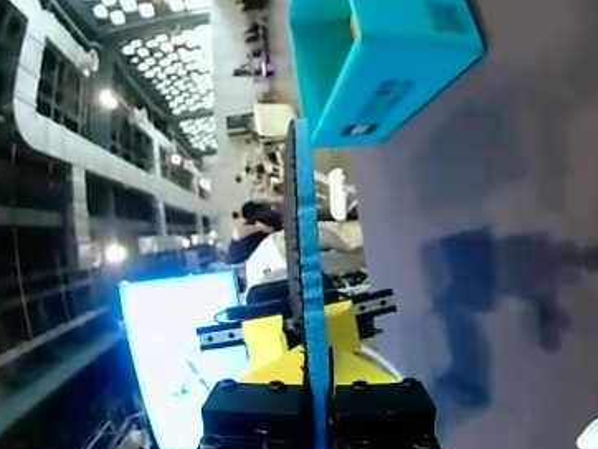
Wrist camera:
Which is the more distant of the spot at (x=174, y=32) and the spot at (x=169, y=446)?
The spot at (x=174, y=32)

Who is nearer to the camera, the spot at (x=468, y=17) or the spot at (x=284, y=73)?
The spot at (x=468, y=17)

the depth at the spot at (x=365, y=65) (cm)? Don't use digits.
Thirty-two centimetres

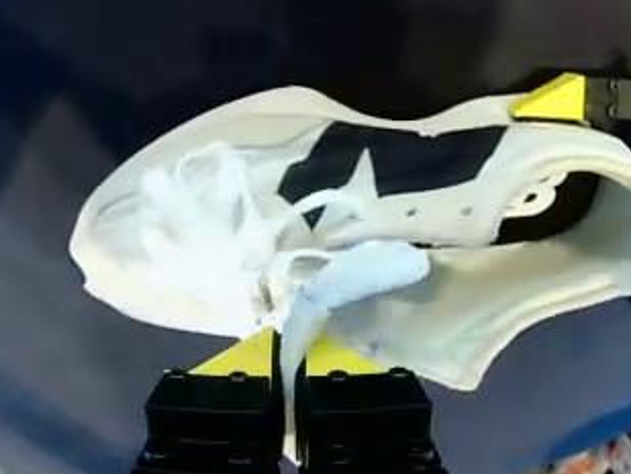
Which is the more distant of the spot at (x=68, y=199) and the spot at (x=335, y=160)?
The spot at (x=68, y=199)

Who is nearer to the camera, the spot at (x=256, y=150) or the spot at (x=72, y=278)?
The spot at (x=256, y=150)

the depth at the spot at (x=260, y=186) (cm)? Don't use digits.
Sixteen centimetres

